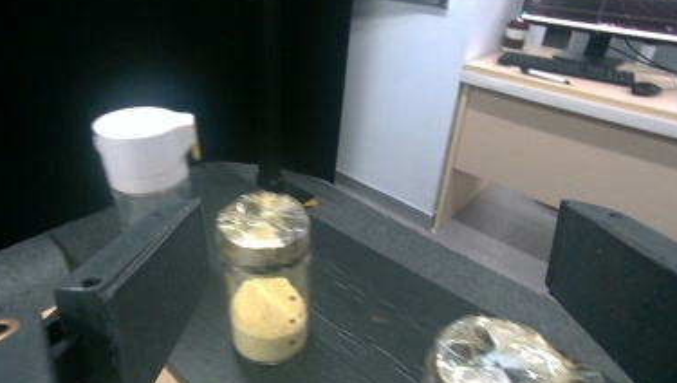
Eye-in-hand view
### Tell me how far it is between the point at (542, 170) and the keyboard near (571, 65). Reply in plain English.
I'd say 1.3 ft.

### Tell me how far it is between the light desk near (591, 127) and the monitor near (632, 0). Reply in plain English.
I'd say 1.9 ft.

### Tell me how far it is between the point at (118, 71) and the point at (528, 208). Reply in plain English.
I'd say 6.4 ft.

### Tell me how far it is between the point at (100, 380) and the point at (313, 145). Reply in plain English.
I'd say 6.3 ft.

